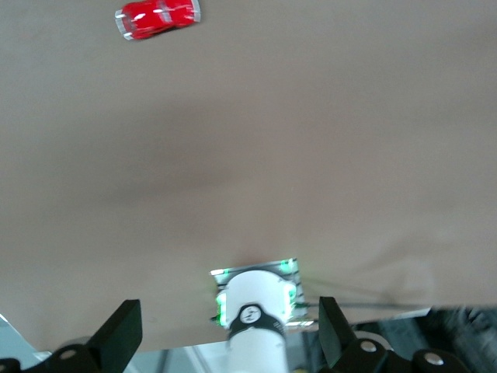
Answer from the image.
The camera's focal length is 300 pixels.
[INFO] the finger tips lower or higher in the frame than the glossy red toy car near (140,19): lower
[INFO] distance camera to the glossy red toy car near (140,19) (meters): 0.425
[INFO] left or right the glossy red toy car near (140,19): left
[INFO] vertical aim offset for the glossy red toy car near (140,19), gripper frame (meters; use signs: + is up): +0.280
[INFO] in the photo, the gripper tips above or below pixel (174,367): above
